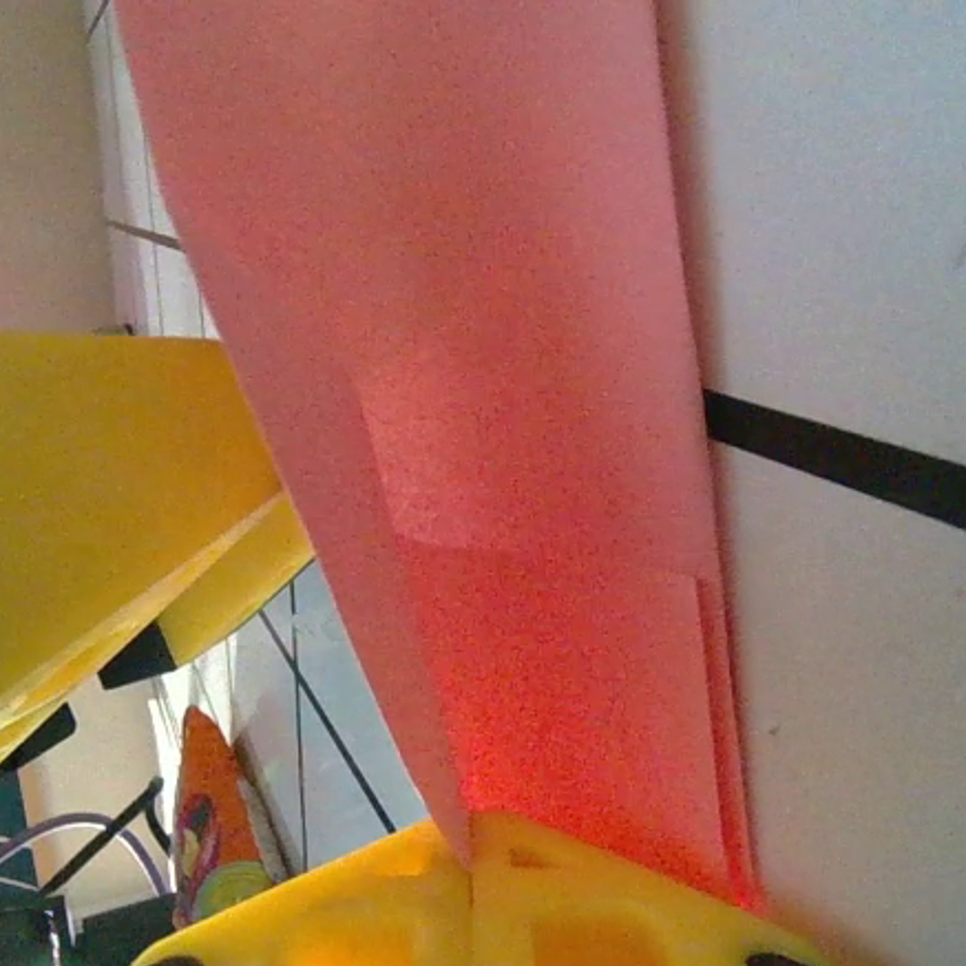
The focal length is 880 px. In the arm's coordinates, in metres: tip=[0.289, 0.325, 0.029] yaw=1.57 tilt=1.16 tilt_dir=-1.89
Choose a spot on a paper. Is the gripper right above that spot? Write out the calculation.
Paper: pixel (449, 332)
Going straight down, the gripper lands at: (603, 826)
Offset right in the image ≈ 0.005 m, ignoring height (the point only appears left of the landing spot because of the viewpoint)
Offset up in the image ≈ 0.055 m
Image right, in the arm's axes = (cos(yaw), sin(yaw)) = (cos(1.57), sin(1.57)) = (0.001, 1.000)
Image up, in the arm's axes = (-sin(yaw), cos(yaw)) = (-1.000, 0.001)
Move = offset right × image right + offset up × image up = 0.005 × (0.001, 1.000) + 0.055 × (-1.000, 0.001) = (-0.055, 0.005) m
Target = tip + move = (0.289, 0.325) + (-0.055, 0.005) = (0.234, 0.330) m
Length of the move = √((-0.055)² + 0.005²) = 0.055 m
Lined up (within 0.02 m)? 0.055 ≥ 0.02, so no
